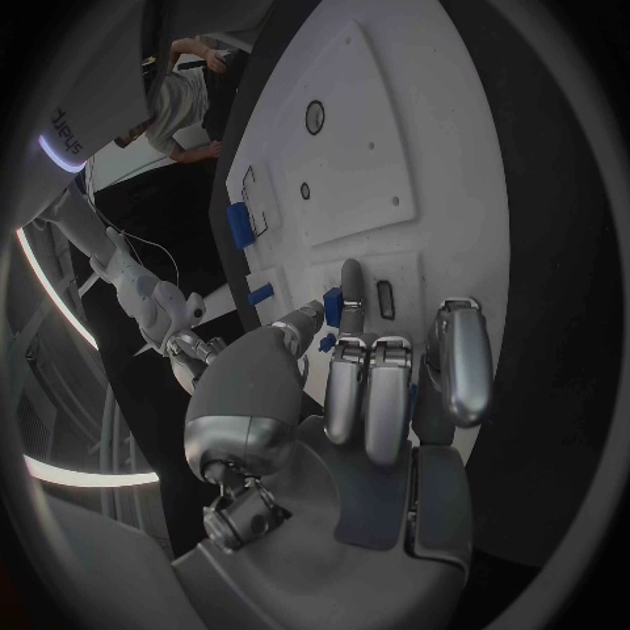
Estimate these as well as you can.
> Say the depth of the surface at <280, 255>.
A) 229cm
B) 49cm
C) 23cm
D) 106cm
C
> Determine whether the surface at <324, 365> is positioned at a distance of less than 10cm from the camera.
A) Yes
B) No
B
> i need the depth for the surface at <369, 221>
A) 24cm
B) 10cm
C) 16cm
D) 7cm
B
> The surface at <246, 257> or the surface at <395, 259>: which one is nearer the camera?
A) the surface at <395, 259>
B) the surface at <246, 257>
A
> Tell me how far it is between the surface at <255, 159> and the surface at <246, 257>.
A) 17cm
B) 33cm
A
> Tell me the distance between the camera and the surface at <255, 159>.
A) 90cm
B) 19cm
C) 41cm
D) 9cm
B
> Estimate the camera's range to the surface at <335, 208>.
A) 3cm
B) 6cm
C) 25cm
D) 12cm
D
